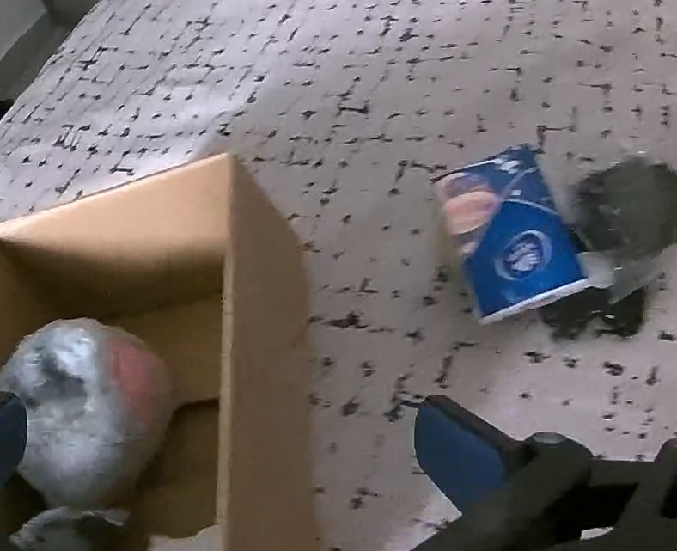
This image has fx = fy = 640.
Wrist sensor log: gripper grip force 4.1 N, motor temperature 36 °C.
**Question:** For the log: distance between the blue tissue pack at [514, 246] and the spot at [70, 529]? Roughly is fine.
**Answer:** Roughly 22cm.

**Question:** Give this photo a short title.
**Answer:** Gripper above a patterned cloth

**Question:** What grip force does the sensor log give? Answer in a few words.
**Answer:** 4.1 N

**Question:** What's the distance to the open cardboard box at [260, 280] from the camera position? Roughly is fine.
**Answer:** 26cm.

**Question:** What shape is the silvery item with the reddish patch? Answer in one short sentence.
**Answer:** It is roughly round, like a lumpy ball.

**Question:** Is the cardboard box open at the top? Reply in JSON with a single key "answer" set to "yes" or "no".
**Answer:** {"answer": "yes"}

